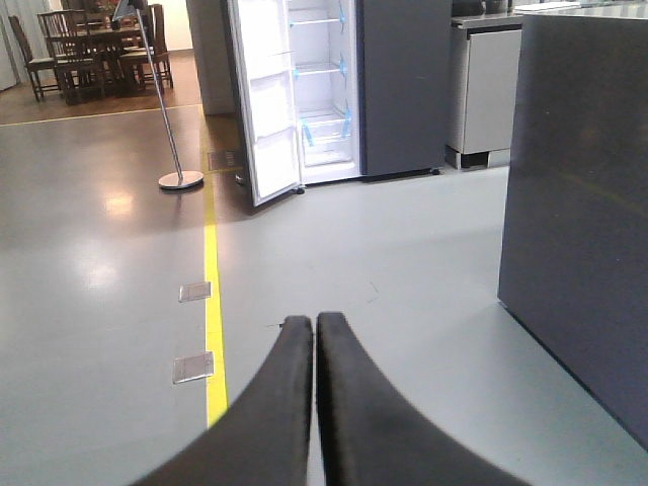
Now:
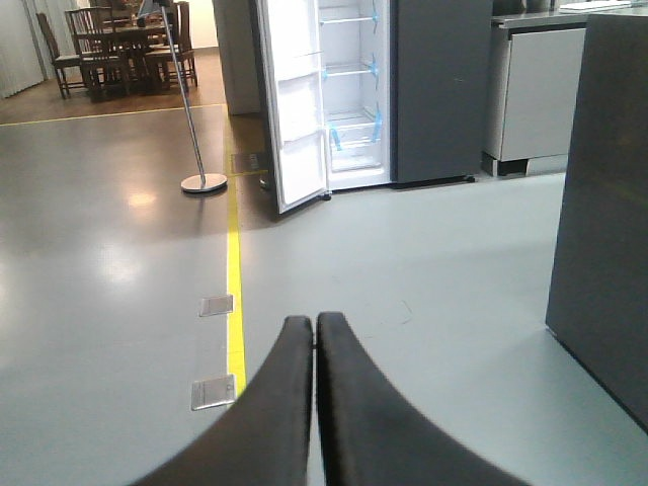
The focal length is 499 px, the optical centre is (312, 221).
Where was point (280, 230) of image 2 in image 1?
[256, 222]
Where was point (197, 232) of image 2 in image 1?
[175, 226]
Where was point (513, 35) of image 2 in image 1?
[471, 35]
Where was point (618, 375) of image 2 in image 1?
[559, 338]
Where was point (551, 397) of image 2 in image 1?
[500, 360]
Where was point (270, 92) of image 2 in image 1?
[243, 90]
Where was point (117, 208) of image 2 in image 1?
[96, 205]
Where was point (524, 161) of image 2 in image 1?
[486, 154]
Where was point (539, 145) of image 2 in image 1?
[498, 138]
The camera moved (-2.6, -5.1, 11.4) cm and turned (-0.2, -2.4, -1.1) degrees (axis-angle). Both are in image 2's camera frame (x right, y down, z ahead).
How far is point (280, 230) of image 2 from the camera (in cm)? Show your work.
In image 1: (256, 222)
Lens distortion: small
Without the rotation = (256, 222) rotated by (0.2, 2.4, 1.1) degrees = (277, 219)
Parallax in y = 219 - 230 = -11 px
Pixels from centre = 219 - 221 = -2 px
Depth = (focal length * move down - pixels from centre * move ahead) / parallax = (499 * (-5.1) - (-2) * 11.4) / (-11) = (-2544.9 - (-22.8)) / (-11) = -2522.1 / (-11) = 229.3 cm
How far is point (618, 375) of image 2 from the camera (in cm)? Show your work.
In image 1: (559, 338)
Lens distortion: small
Without the rotation = (559, 338) rotated by (0.2, 2.4, 1.1) degrees = (583, 344)
Parallax in x = 583 - 618 = -35 px
Pixels from centre = 583 - 312 = 271 px
Depth = (focal length * move right - pixels from centre * move ahead) / parallax = (499 * (-2.6) - 271 * 11.4) / (-35) = (-1297.4 - 3089.4) / (-35) = -4386.8 / (-35) = 125.3 cm
